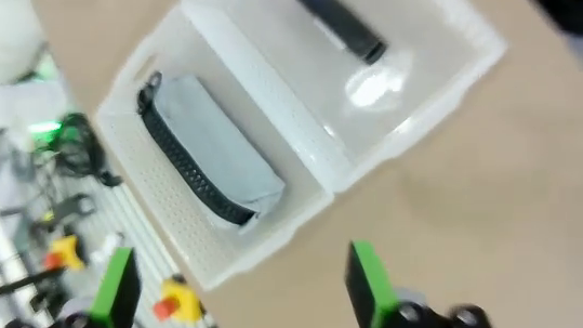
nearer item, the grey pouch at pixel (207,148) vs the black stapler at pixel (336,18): The black stapler
